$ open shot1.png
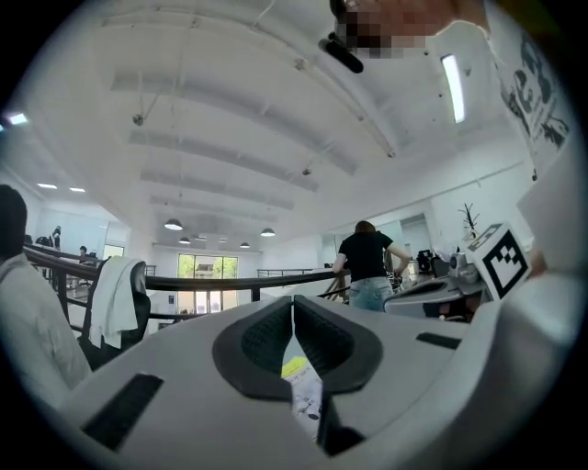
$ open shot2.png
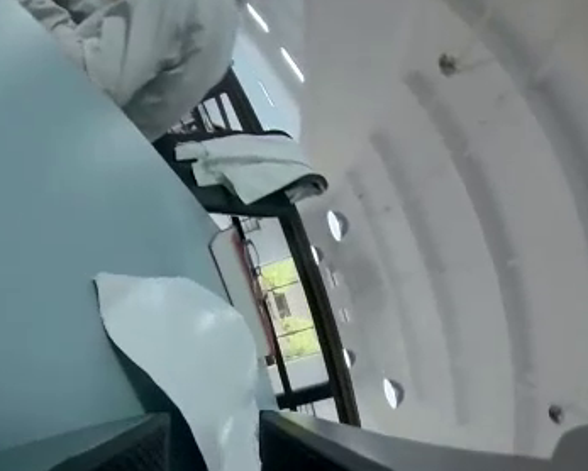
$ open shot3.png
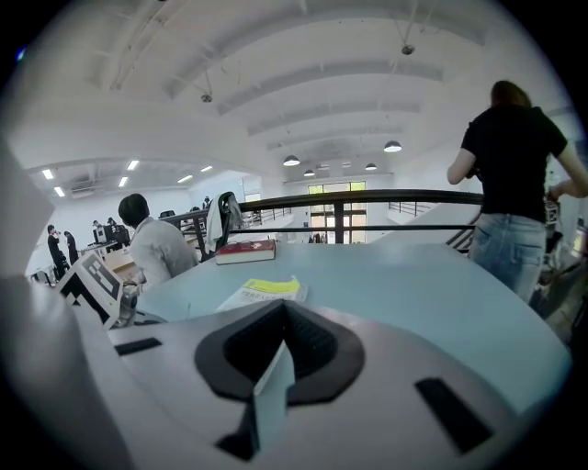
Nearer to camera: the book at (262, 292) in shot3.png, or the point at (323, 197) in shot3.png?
The book at (262, 292) in shot3.png, it seems.
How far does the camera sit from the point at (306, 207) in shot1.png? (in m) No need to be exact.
About 5.1m from the camera.
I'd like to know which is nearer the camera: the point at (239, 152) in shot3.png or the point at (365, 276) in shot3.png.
The point at (365, 276) in shot3.png, by the look of it.
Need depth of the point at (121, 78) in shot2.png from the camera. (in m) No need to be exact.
It's 0.3m away.
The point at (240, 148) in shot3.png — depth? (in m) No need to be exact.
Somewhere near 3.9m.
